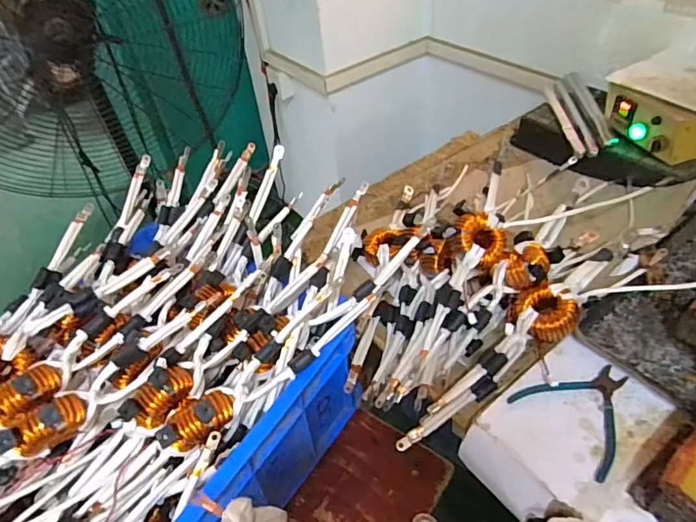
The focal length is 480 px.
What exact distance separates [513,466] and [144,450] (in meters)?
0.42

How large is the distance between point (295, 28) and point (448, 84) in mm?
492

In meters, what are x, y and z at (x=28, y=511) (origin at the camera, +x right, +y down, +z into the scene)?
(-0.356, 0.279, 0.536)

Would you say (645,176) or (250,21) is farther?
(250,21)

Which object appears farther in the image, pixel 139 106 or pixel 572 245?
pixel 139 106

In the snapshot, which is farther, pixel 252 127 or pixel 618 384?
pixel 252 127

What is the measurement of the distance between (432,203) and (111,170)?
1.03 metres

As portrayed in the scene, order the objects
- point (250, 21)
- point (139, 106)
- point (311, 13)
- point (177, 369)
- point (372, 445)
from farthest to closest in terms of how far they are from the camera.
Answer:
point (139, 106)
point (250, 21)
point (311, 13)
point (372, 445)
point (177, 369)

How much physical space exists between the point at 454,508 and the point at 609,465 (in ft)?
2.89

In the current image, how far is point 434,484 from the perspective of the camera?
665 millimetres

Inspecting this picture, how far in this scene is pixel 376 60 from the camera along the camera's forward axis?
149.0 cm

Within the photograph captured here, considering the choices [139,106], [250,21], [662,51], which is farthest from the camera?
[139,106]

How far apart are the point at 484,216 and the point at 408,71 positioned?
3.237 ft

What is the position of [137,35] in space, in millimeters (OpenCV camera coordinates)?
(-774, -829, 1766)

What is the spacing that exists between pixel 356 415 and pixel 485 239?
33.2 cm

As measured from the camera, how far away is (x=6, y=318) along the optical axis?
655 mm

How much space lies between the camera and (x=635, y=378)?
603 millimetres

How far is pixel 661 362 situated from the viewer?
620 mm

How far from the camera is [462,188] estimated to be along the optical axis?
95.3cm

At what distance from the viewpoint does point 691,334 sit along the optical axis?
0.61m

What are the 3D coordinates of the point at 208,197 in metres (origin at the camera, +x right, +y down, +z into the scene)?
(-0.220, -0.100, 0.756)

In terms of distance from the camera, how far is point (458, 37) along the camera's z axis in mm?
1439

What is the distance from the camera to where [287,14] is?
4.613 feet
